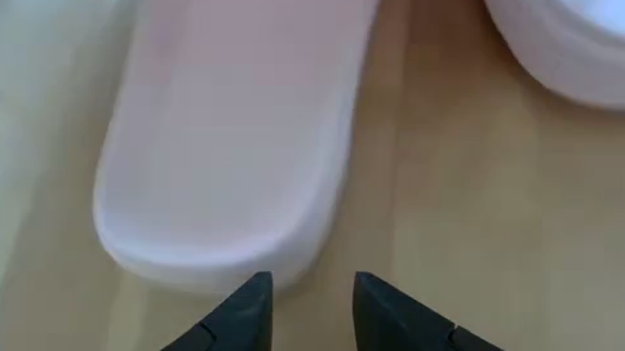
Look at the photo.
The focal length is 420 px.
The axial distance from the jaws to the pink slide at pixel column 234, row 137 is 6 cm.
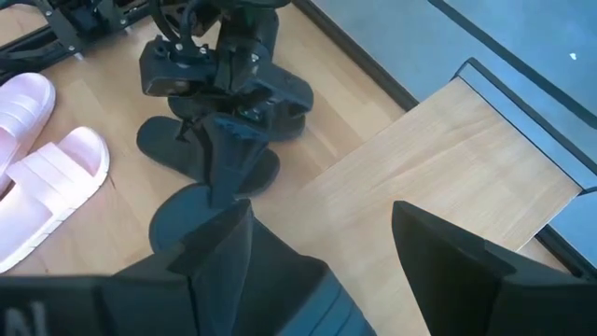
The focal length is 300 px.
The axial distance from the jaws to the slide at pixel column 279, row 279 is 12 cm.
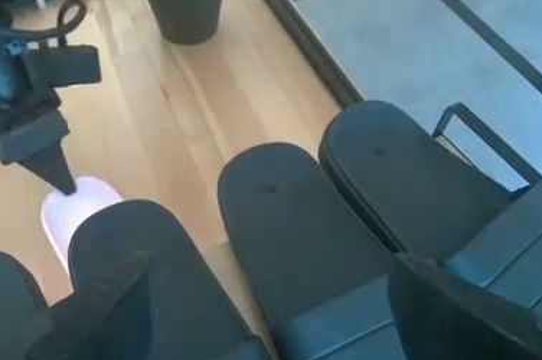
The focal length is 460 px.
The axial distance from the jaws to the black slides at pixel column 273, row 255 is 15 cm.
